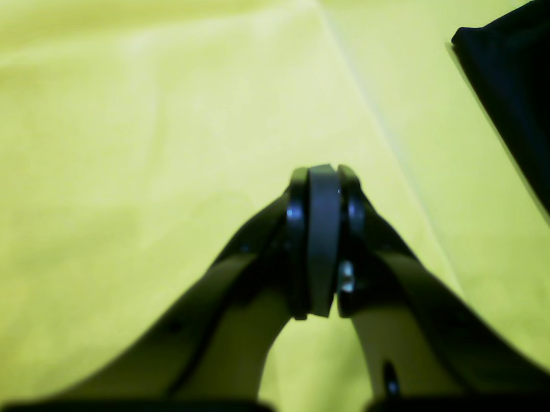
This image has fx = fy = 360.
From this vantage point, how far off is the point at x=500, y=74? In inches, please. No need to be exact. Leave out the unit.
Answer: 10
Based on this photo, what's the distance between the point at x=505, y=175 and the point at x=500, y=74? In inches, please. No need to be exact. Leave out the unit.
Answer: 3
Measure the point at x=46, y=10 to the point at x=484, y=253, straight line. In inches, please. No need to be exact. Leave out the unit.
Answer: 11
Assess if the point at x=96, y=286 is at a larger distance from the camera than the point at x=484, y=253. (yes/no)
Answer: no
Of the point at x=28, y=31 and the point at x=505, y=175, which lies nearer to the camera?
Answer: point at x=28, y=31
